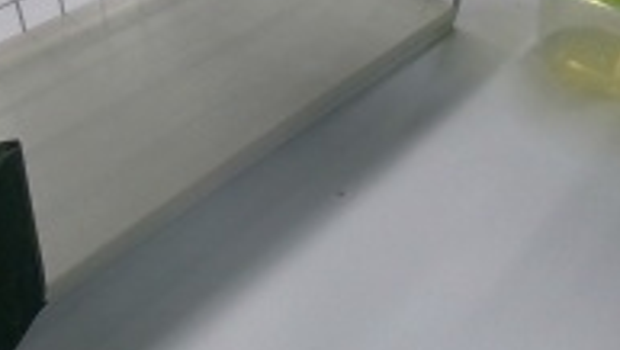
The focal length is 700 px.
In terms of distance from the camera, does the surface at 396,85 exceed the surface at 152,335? yep
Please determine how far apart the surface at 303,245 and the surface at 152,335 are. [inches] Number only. 3
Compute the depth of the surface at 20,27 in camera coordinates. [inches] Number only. 15
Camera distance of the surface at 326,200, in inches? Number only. 12
